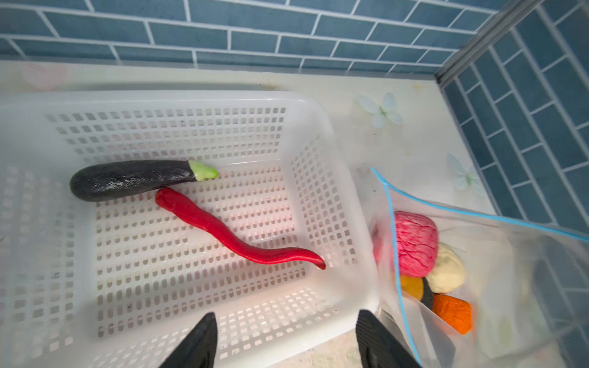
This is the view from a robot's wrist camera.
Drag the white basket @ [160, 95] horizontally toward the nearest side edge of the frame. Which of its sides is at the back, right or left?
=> right
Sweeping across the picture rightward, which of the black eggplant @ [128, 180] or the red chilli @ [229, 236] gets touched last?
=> the red chilli
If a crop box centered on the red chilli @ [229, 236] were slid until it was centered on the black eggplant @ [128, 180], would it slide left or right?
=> left
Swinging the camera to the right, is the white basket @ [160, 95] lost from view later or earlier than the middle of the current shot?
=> earlier
